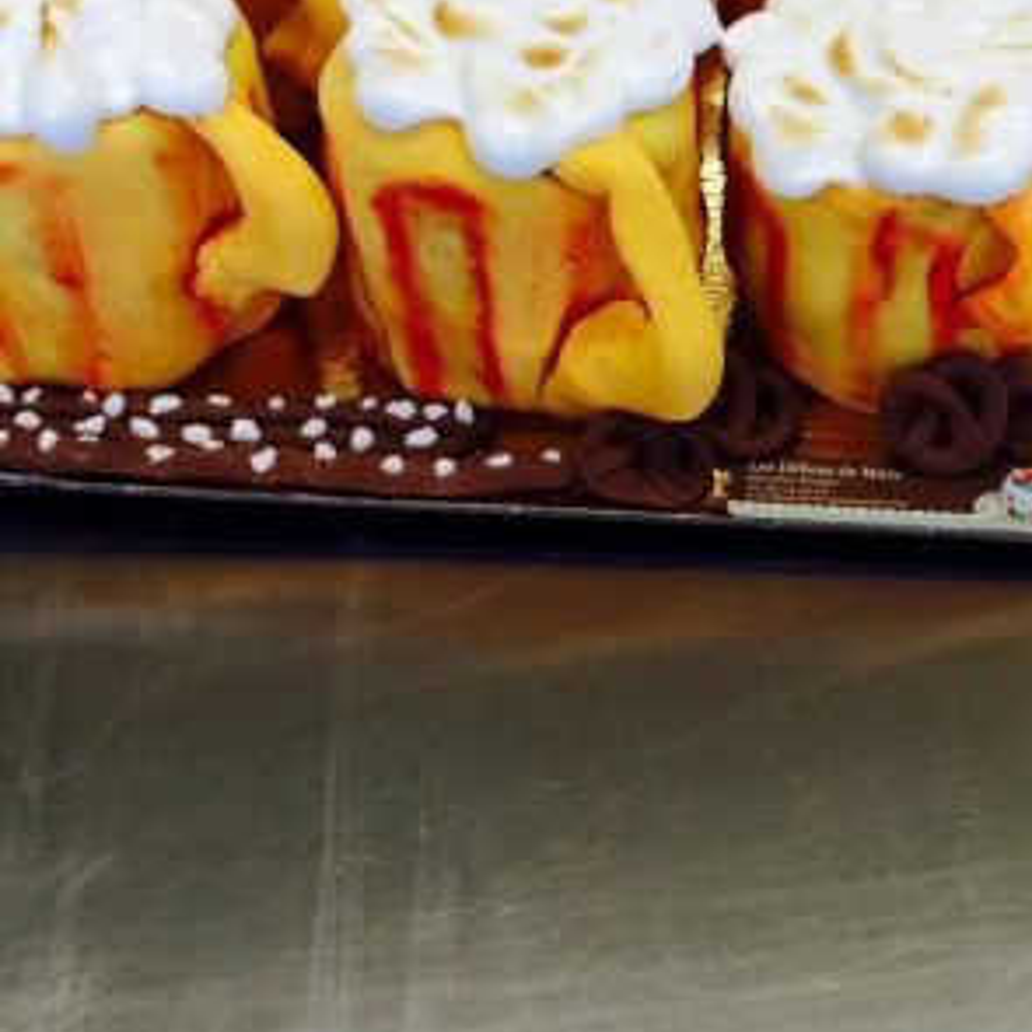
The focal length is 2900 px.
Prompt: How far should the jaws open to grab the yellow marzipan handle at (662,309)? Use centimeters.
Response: I'd say 3.3 centimeters.

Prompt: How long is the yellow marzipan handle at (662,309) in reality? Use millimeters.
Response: Roughly 68 millimeters.

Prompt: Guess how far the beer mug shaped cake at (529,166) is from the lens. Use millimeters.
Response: Approximately 674 millimeters.

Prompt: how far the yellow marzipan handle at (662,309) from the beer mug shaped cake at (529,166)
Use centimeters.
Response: Roughly 5.0 centimeters.

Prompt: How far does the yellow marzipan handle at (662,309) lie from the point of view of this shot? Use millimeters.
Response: 696 millimeters from the camera.

